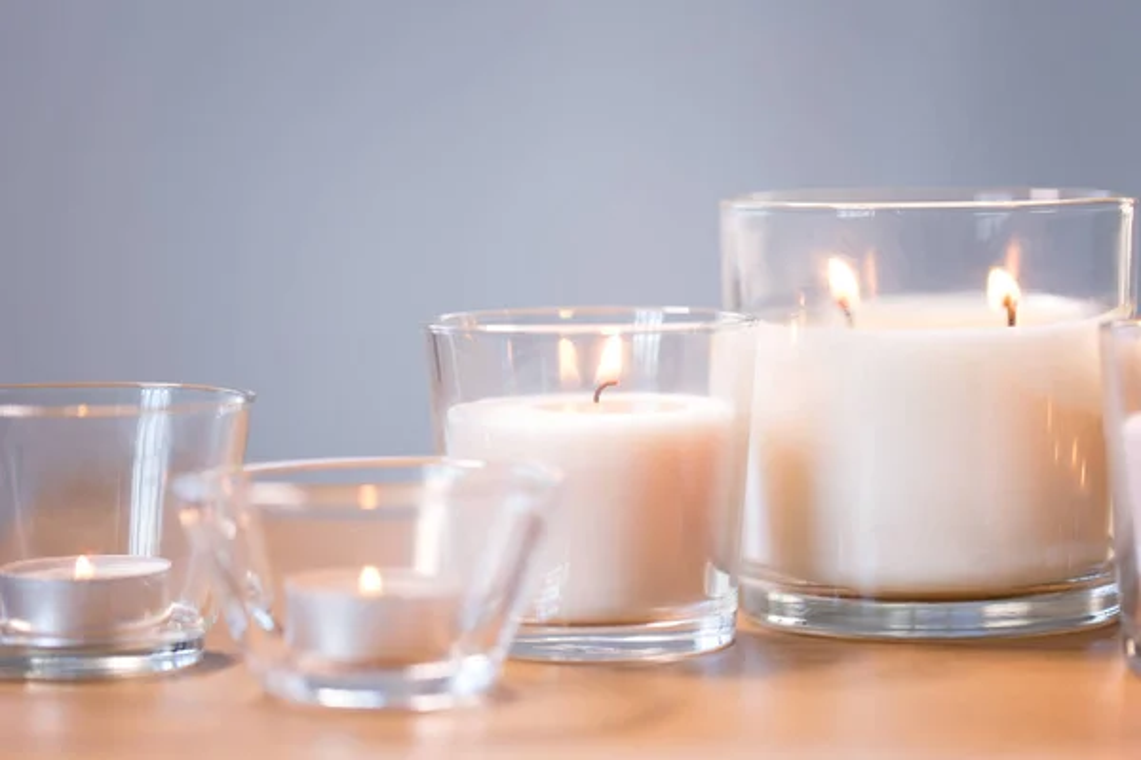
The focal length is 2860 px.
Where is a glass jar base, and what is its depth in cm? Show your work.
Location: (932, 614)
Opposite edges: (746, 614), (1115, 610)
Span in pixels = √((1115 − 746)² + (614 − 610)²) = 369 px
Real span ≈ 9.0 cm
Depth = focal length × real span ÷ span in pixels = 2860 × 9.0 ÷ 369 = 69.8 cm
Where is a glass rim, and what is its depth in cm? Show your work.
Location: (923, 198)
Opposite edges: (721, 202), (1132, 198)
Span in pixels = √((1132 − 721)² + (202 − 198)²) = 411 px
Real span ≈ 10.7 cm
Depth = focal length × real span ÷ span in pixels = 2860 × 10.7 ÷ 411 = 74.5 cm
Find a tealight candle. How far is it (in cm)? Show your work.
Location: (369, 616)
Opposite edges: (286, 612), (459, 620)
Span in pixels = √((459 − 286)² + (620 − 612)²) = 173 px
Real span ≈ 3.7 cm
Depth = focal length × real span ÷ span in pixels = 2860 × 3.7 ÷ 173 = 61.2 cm
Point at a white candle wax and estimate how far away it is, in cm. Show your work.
Location: (930, 447)
Opposite edges: (755, 470), (1098, 428)
Span in pixels = √((1098 − 755)² + (470 − 428)²) = 346 px
Real span ≈ 8.3 cm
Depth = focal length × real span ÷ span in pixels = 2860 × 8.3 ÷ 346 = 68.6 cm
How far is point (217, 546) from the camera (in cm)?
61.8
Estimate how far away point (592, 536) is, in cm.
66.2
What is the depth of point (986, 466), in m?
0.685
